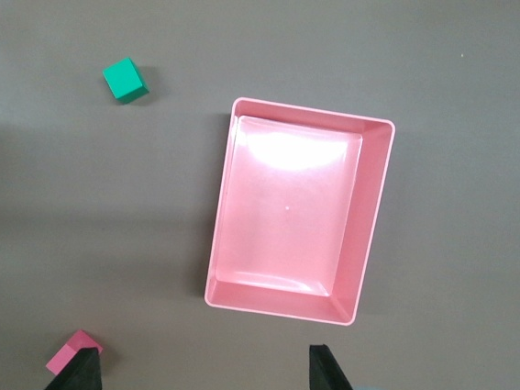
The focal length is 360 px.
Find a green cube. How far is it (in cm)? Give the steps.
Location: (127, 86)
Edge pixels: (111, 88), (139, 74)
Apparent span = sqrt((139 - 111)^2 + (88 - 74)^2) = 31 px
Real span: about 5.2 cm
Distance = focal length * real span / apparent span = 360 * 5.2 / 31 = 60.4 cm
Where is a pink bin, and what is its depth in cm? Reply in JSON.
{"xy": [304, 172], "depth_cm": 63.1}
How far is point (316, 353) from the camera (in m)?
0.14
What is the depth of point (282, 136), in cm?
62.1
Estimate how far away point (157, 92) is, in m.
0.61
